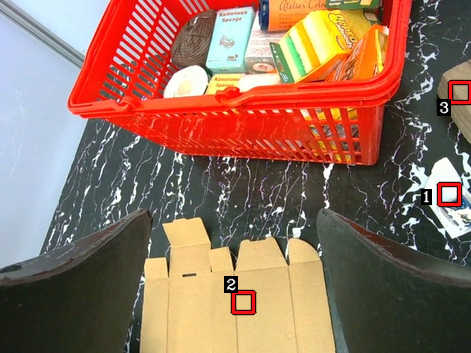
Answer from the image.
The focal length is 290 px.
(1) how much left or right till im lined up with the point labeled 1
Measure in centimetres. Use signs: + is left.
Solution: -27.3
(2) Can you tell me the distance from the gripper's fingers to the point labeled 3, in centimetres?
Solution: 37.5
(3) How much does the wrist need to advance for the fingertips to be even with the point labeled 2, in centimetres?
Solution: 6.1
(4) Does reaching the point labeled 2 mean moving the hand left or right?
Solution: right
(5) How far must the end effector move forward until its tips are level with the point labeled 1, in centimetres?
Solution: 13.9
